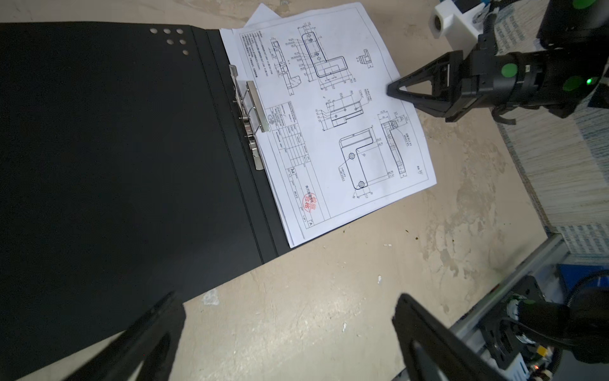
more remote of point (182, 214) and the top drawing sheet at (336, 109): top drawing sheet at (336, 109)
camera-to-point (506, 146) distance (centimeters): 54.6
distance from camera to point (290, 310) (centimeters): 25.0
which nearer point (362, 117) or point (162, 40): point (162, 40)
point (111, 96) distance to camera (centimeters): 22.9
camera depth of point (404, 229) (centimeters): 34.4
